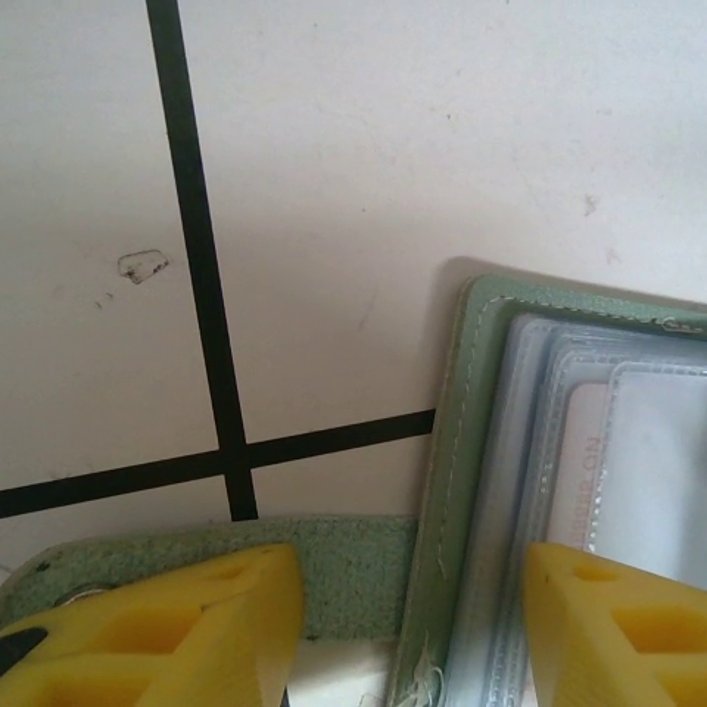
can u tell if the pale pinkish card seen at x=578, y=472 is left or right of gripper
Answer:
right
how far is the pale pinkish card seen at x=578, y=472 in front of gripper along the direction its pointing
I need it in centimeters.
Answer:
approximately 0.7 centimeters
